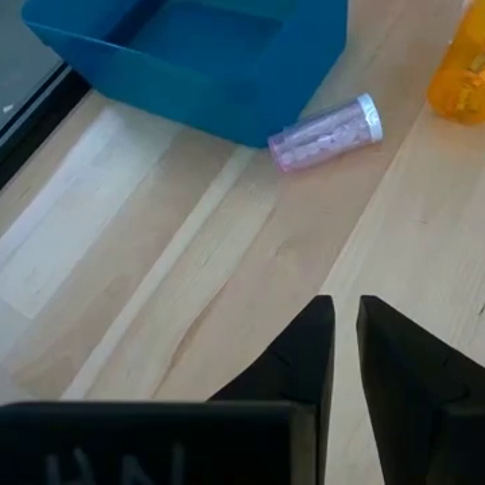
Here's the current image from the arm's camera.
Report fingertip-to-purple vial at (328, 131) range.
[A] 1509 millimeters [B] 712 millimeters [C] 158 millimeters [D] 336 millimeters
C

